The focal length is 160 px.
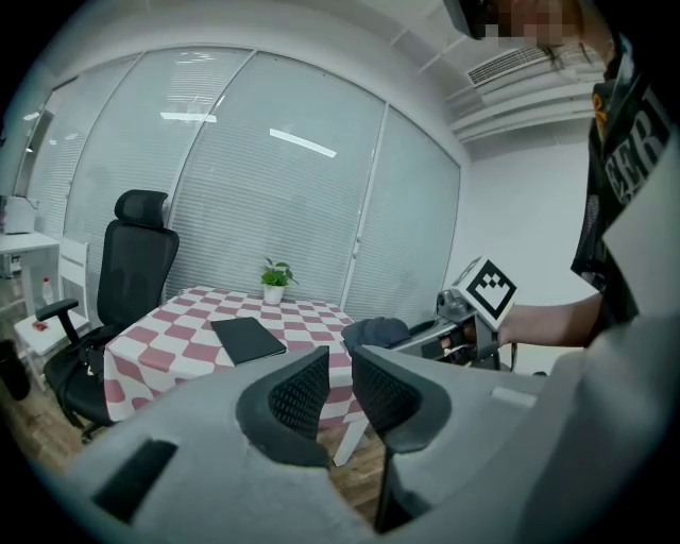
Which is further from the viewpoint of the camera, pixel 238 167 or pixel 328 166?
pixel 328 166

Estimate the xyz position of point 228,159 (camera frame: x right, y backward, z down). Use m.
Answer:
(-0.606, -0.665, -0.597)

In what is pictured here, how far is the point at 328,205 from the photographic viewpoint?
0.920 metres

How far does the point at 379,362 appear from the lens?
0.264 feet

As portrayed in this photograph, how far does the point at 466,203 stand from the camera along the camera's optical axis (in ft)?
4.633

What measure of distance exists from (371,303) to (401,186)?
914mm

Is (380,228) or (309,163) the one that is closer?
(309,163)

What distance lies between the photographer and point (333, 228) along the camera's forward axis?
37.50 inches

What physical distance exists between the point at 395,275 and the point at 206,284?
48.95 inches

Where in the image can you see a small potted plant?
[277,279]

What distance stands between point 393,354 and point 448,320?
0.131m

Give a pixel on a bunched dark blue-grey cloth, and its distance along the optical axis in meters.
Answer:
(375, 332), 0.197 meters

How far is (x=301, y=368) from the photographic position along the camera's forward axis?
0.075 meters

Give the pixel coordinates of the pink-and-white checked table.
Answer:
(171, 329)

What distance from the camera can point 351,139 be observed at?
903 mm

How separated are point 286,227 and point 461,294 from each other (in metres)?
0.861

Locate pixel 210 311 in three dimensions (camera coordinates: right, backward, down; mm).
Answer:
(-475, -484, 155)

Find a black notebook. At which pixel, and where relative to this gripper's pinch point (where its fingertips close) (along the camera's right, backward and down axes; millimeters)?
(245, 341), offset (-269, -274, 145)

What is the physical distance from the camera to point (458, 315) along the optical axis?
16.1 cm

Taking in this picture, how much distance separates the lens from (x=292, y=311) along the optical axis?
0.711 meters

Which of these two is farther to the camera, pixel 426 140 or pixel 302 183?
pixel 426 140
